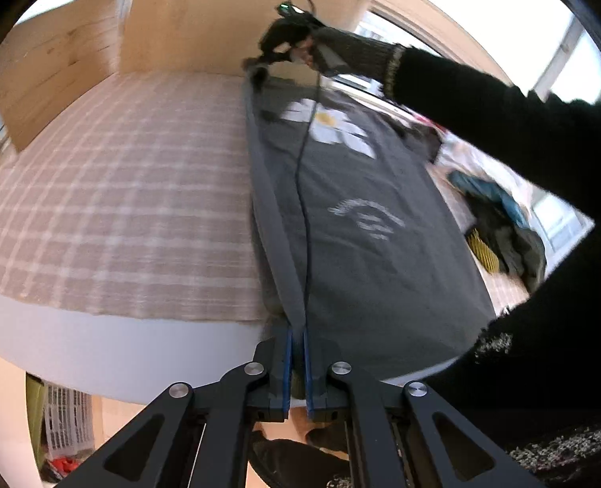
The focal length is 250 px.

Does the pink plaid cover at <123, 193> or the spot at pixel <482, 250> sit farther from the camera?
spot at pixel <482, 250>

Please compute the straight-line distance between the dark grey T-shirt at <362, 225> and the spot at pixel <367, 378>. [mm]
231

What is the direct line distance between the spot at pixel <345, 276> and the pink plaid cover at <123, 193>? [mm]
257

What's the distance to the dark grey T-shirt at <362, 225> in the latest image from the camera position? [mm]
285

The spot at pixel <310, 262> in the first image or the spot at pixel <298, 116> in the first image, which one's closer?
spot at pixel <310, 262> in the first image

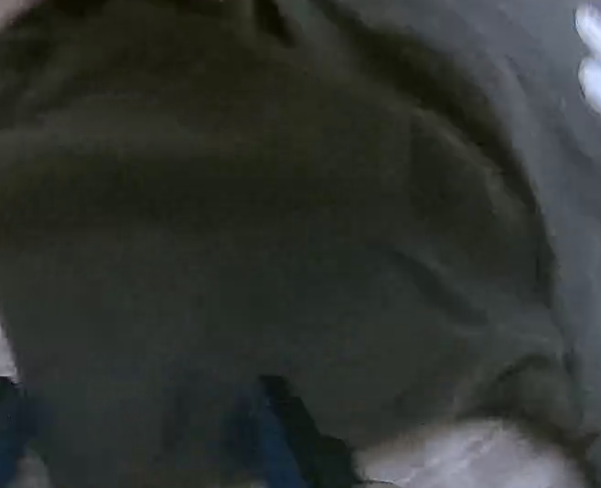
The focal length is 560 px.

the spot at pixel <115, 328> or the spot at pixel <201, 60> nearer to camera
spot at pixel <115, 328>

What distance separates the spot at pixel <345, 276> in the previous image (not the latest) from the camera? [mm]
239

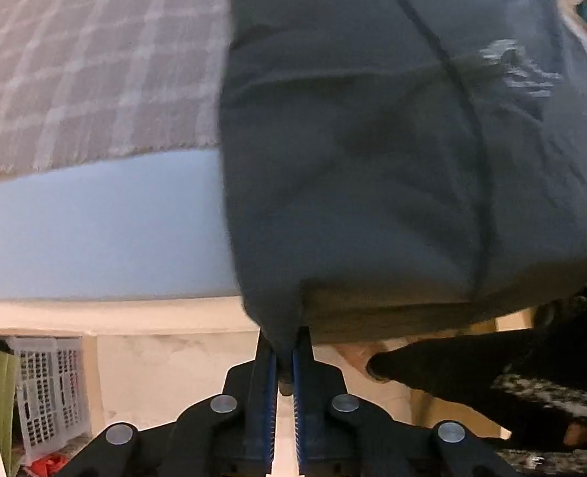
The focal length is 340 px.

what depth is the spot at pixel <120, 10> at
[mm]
200

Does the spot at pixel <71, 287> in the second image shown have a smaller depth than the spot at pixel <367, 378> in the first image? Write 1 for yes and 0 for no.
0

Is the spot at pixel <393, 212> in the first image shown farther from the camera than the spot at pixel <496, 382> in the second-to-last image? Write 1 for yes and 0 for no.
1

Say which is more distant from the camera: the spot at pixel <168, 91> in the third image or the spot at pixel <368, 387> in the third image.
spot at pixel <368, 387> in the third image

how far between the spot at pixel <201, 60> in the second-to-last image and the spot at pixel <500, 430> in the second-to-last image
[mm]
168

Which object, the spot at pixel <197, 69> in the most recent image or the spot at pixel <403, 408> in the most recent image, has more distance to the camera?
spot at pixel <403, 408> in the most recent image

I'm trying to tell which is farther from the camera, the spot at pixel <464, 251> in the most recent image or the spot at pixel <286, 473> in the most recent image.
spot at pixel <286, 473> in the most recent image

